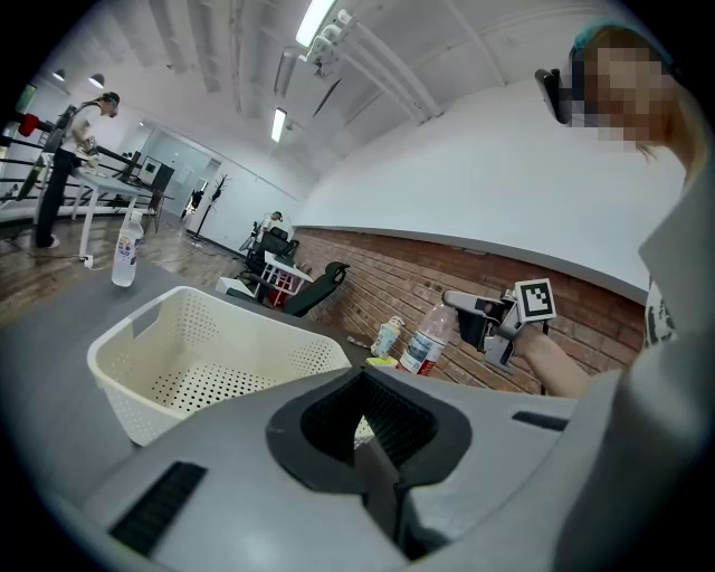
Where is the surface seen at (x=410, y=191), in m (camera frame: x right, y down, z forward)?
(0.354, -0.630, 1.046)

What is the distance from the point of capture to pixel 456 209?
0.727 metres

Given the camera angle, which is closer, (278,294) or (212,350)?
(212,350)

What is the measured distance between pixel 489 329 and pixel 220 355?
0.546 m

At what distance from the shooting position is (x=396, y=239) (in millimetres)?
1194

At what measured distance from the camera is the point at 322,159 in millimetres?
3537

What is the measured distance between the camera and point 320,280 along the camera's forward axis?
1405 mm

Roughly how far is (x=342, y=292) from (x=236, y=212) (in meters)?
4.296

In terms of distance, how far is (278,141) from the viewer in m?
2.915

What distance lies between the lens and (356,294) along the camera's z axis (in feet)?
4.254

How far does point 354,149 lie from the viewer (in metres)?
2.726

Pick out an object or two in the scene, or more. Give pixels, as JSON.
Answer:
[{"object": "basket", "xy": [123, 385]}]

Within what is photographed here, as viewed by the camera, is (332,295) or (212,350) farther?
(332,295)

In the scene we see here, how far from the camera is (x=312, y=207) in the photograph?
3.228 m

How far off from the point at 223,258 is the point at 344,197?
319.2 centimetres

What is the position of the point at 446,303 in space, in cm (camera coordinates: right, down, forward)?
(16.0, 3.6, 28.8)

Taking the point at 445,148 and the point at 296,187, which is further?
the point at 296,187

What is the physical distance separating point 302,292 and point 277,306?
1419 millimetres
